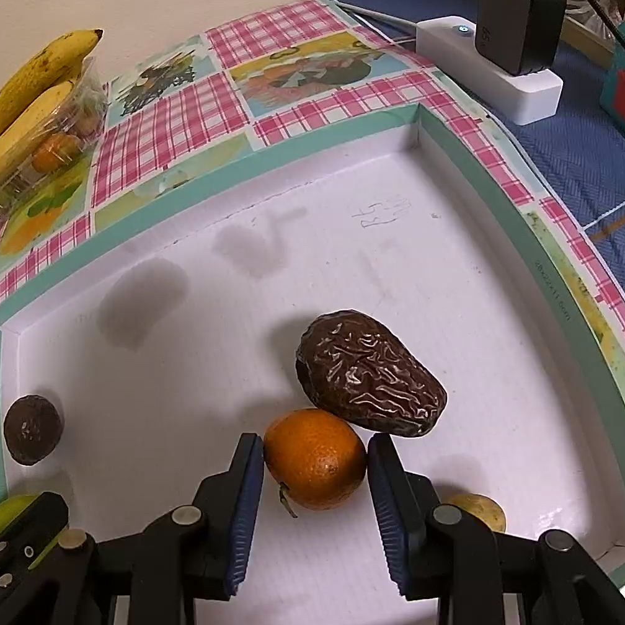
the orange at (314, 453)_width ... 1.2 inches
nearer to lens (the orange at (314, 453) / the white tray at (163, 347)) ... the orange
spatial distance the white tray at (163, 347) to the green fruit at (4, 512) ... 4.8 inches
